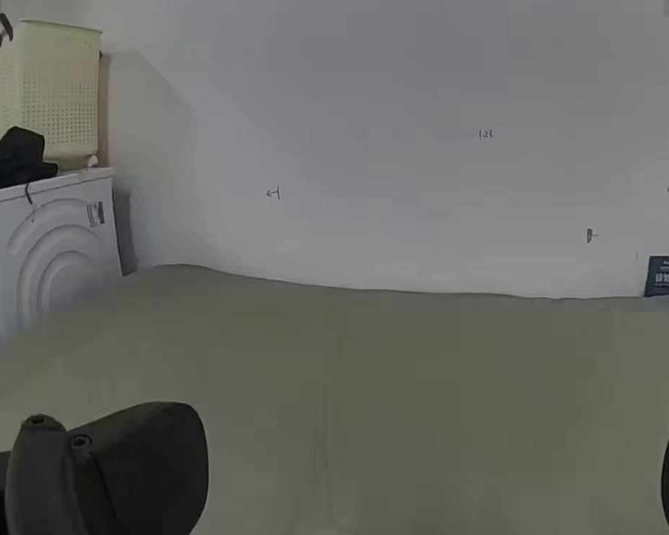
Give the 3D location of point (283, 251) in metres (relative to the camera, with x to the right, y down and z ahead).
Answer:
(-0.165, -0.050, 1.318)

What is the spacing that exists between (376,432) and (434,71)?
3.069ft

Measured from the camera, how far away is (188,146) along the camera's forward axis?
132.1 centimetres

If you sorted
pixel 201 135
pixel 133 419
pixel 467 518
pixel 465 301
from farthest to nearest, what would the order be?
pixel 201 135 → pixel 465 301 → pixel 467 518 → pixel 133 419

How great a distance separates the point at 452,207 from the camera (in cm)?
112.8

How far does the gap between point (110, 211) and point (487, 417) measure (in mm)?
1331

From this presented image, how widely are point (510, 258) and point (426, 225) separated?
0.896 ft

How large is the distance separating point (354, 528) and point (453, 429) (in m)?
0.23

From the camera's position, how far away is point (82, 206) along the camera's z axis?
1195 millimetres

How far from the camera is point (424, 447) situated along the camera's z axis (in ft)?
1.81

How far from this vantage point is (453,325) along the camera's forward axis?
3.055ft

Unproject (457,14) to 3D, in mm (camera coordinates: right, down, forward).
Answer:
(314, -712, 957)

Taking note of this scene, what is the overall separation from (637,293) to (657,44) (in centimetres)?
80.2

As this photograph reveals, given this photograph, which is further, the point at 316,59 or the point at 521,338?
the point at 316,59

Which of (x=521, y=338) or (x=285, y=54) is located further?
(x=285, y=54)

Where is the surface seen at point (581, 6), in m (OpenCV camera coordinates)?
(0.669, -0.749, 0.842)

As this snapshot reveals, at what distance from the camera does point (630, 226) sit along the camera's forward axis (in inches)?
38.96

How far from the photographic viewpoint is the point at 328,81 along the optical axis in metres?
1.12

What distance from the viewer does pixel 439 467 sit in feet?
1.67

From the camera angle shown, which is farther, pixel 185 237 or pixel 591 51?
pixel 185 237

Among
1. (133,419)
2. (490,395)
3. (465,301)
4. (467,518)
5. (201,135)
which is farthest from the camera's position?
(201,135)

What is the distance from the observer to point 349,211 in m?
1.22

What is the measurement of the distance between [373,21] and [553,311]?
962mm
